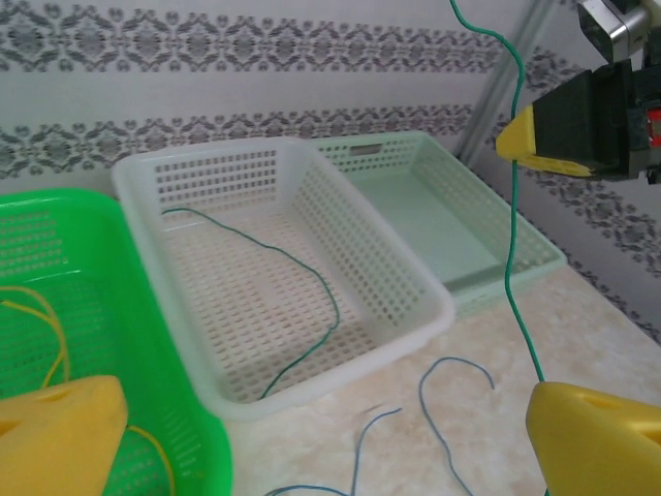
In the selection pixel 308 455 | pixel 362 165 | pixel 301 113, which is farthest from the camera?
pixel 362 165

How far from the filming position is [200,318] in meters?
0.452

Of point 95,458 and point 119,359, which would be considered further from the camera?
point 119,359

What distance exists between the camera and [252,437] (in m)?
0.382

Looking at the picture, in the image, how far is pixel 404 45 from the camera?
650 millimetres

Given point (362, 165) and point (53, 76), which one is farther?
point (362, 165)

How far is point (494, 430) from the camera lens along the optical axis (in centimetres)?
43.7

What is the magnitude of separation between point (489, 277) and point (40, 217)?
0.580 m

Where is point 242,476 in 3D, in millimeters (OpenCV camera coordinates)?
(-72, 199, 356)

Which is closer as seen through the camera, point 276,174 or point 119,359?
point 119,359

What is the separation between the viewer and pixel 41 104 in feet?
1.537

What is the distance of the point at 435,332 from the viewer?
38.2 cm

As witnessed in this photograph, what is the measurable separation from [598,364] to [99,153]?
0.722 m

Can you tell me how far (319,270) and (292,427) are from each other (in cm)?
20.8

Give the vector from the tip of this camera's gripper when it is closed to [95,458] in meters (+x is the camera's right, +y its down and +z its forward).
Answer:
(-0.049, 0.009, -0.010)

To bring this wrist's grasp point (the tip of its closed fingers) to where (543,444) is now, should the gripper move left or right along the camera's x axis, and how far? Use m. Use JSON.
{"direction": "right", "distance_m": 0.048}

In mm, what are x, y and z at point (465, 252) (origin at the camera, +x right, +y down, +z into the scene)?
(223, 2, 638)

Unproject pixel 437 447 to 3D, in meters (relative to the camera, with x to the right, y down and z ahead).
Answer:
(0.116, 0.200, 0.411)

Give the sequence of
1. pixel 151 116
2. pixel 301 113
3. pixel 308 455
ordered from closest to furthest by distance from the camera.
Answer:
pixel 308 455
pixel 151 116
pixel 301 113

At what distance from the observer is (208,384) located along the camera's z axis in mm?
301

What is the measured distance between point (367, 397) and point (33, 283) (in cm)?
38.3

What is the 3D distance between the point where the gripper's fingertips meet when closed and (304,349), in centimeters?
36.8

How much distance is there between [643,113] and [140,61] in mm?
502

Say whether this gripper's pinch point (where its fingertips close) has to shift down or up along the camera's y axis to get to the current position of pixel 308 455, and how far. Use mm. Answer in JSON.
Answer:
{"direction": "down", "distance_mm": 158}

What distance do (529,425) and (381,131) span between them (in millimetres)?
716

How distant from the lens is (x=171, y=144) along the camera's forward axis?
579 millimetres

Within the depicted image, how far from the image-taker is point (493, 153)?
0.853 m
